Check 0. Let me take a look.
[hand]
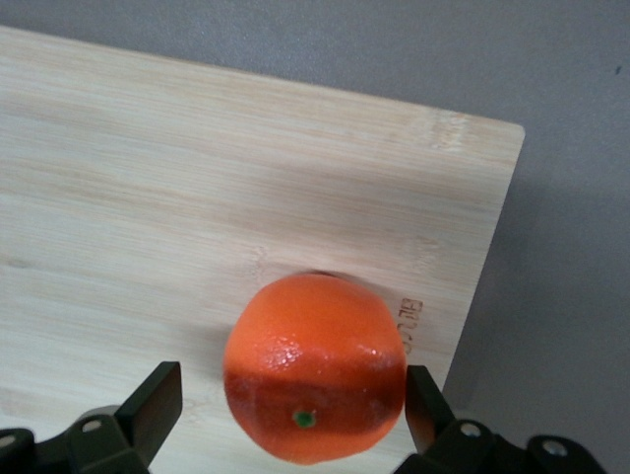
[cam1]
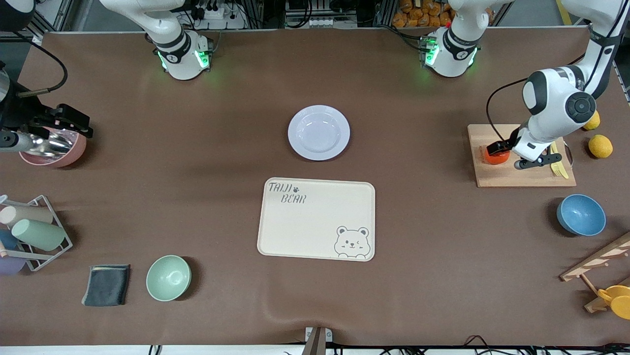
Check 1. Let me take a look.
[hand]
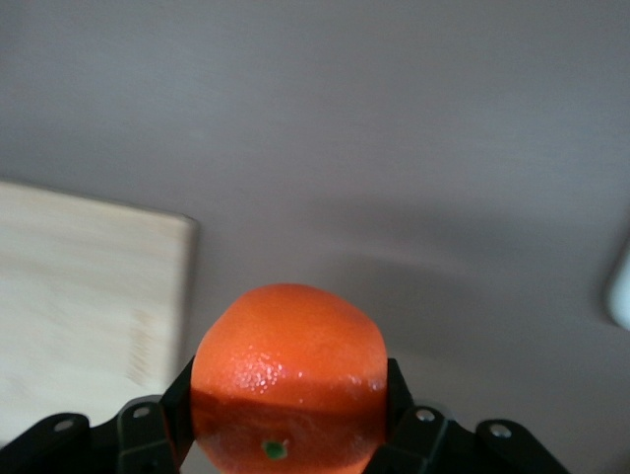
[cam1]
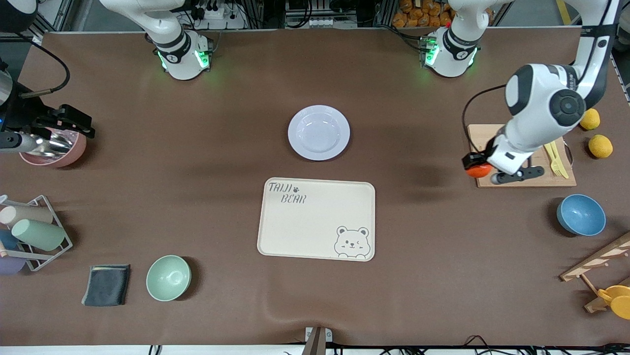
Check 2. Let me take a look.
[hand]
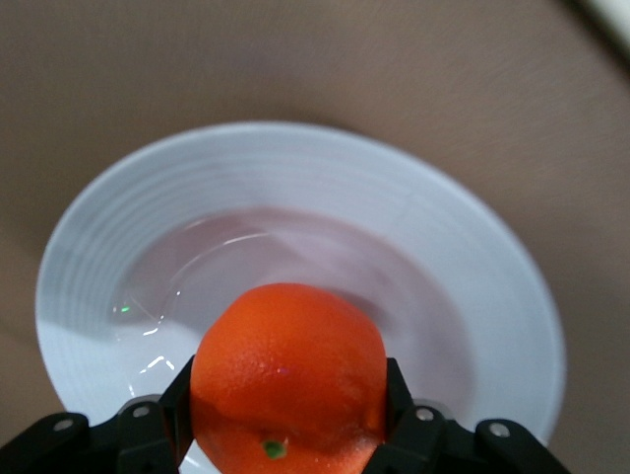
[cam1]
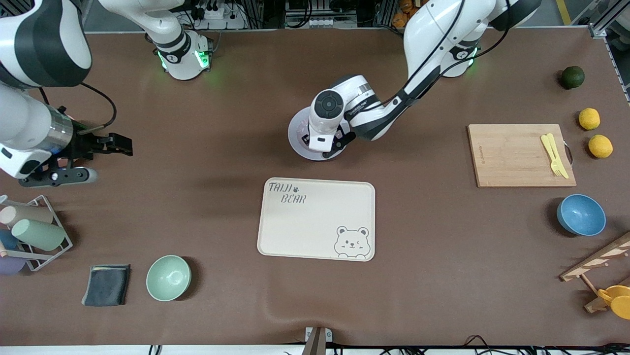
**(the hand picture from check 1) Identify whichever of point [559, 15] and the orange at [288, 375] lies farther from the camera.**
Point [559, 15].

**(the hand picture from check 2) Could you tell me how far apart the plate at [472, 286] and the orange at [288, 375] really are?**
~7.7 cm.

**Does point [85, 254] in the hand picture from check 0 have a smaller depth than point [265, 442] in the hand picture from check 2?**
No.

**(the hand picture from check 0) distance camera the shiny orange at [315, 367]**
~13.2 cm.

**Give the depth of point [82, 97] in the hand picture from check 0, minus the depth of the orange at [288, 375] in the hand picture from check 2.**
5.2 cm.

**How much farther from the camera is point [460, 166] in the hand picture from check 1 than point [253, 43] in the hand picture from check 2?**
17.0 cm.

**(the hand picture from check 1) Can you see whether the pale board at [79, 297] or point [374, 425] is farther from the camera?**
The pale board at [79, 297].

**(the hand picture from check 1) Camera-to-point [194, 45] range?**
~28.4 cm.

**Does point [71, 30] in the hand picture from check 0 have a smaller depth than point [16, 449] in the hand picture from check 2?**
No.

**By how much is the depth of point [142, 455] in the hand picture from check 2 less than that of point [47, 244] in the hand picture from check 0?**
10.1 cm.

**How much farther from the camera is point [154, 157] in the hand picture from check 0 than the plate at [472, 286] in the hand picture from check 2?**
2.8 cm.

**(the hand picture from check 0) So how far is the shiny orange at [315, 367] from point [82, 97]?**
~15.4 cm.

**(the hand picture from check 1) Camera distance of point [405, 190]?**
~31.1 cm.

